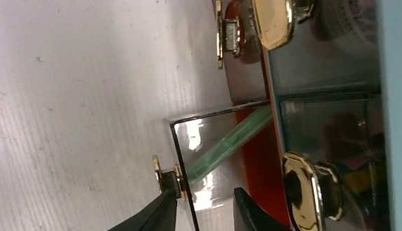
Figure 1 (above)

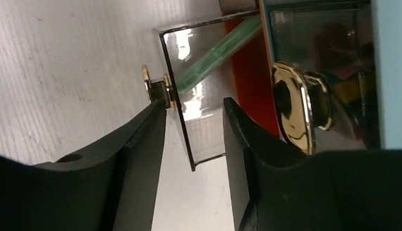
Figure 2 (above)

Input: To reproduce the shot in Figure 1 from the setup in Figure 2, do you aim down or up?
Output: Up.
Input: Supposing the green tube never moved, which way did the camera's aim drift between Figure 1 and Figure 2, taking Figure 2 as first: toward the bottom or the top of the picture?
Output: The top.
